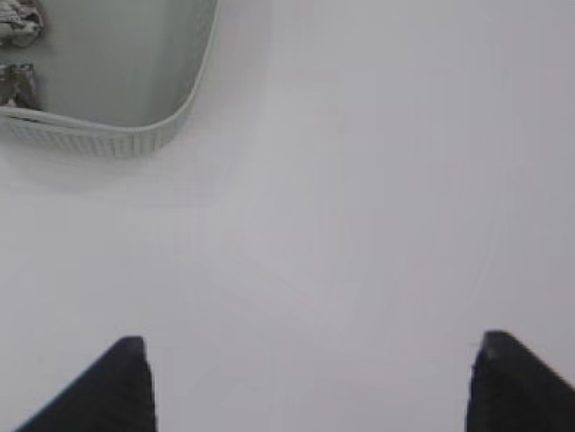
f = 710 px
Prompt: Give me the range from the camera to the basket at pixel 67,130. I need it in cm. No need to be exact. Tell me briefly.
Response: From the lens, the basket at pixel 67,130 is about 38 cm away.

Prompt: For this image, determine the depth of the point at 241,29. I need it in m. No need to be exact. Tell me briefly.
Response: Along the camera's viewing axis, the point at 241,29 is 0.50 m out.

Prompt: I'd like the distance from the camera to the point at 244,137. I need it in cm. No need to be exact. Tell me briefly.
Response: The camera sees the point at 244,137 at a depth of 48 cm.

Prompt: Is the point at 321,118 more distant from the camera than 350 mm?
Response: Yes.

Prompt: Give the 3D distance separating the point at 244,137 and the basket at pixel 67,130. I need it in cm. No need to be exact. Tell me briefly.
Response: The distance of the point at 244,137 from the basket at pixel 67,130 is about 13 cm.

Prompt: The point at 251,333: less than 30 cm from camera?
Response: No.

